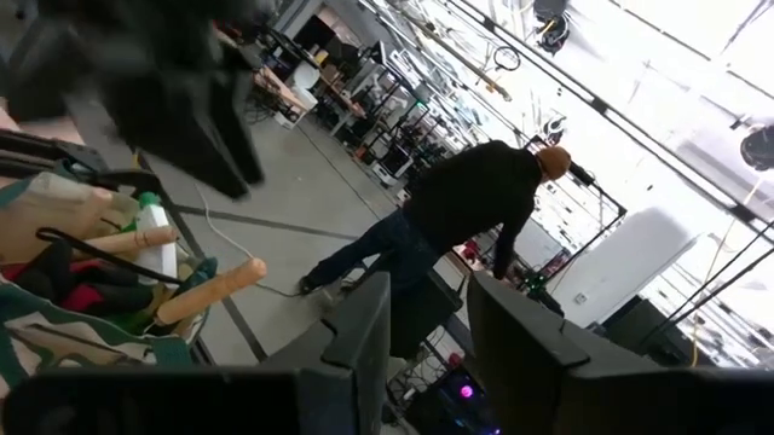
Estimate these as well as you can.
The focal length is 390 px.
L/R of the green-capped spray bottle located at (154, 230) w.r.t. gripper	Left.
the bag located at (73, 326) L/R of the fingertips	Left.
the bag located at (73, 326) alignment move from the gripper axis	22.8 cm left, 10.6 cm down.
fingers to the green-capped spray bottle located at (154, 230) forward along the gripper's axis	20.2 cm.
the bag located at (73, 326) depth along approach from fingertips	12.5 cm.
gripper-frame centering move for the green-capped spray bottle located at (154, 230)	20.7 cm left, 6.6 cm down.
